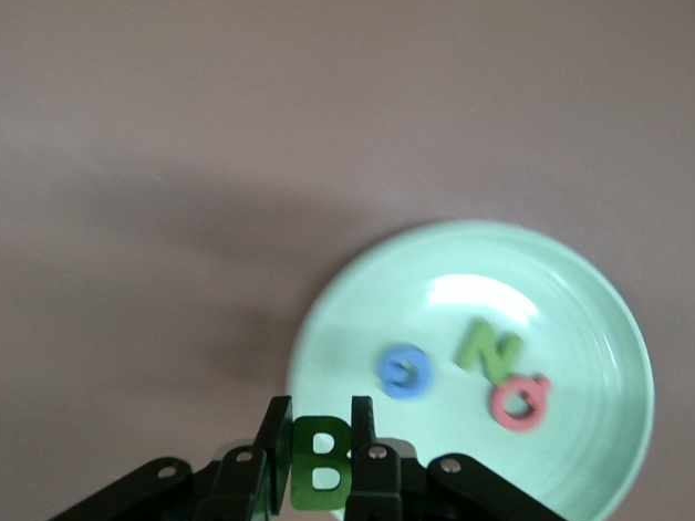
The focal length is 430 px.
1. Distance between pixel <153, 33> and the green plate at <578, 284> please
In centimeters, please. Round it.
Just about 28 cm.
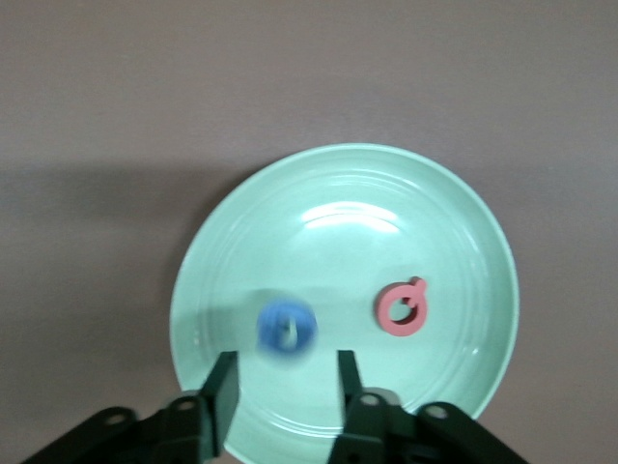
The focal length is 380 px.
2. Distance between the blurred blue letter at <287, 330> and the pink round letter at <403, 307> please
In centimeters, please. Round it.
Just about 7 cm.
